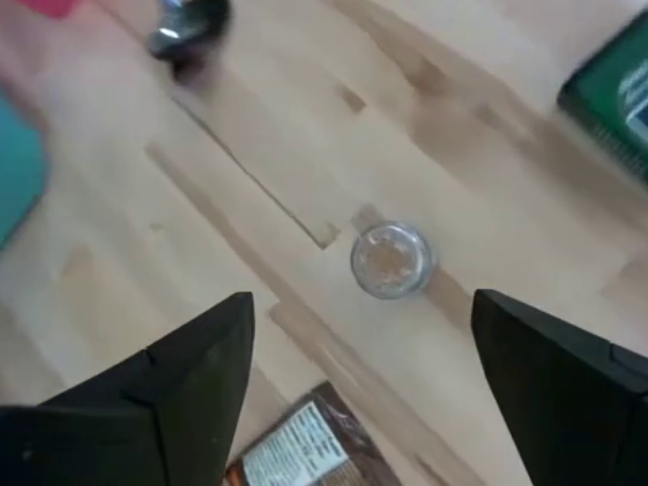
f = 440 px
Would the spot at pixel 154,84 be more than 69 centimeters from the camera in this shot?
no
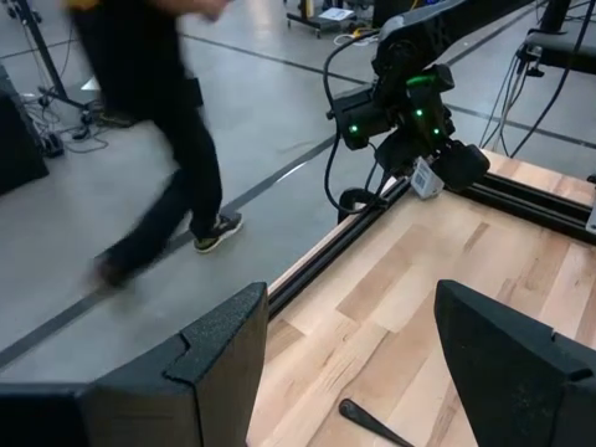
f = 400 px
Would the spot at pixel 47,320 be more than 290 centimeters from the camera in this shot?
no
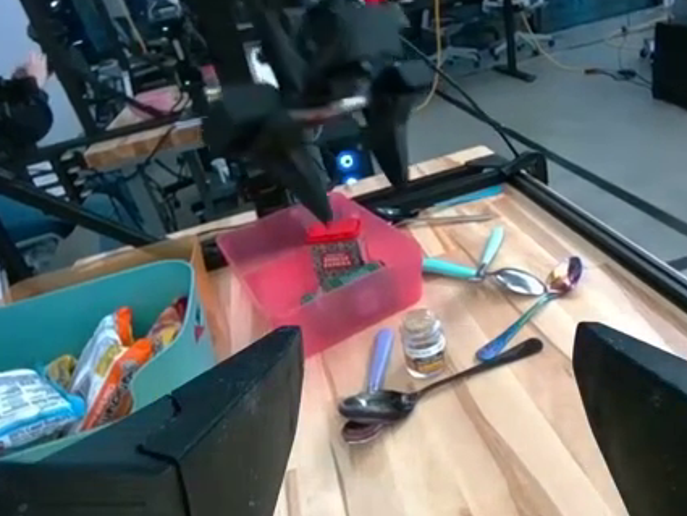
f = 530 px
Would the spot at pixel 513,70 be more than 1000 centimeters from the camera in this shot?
no
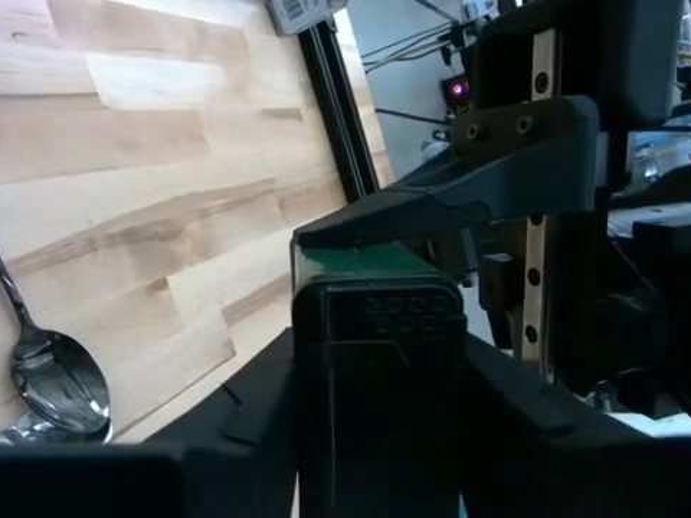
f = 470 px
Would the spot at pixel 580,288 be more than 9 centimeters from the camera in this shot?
yes
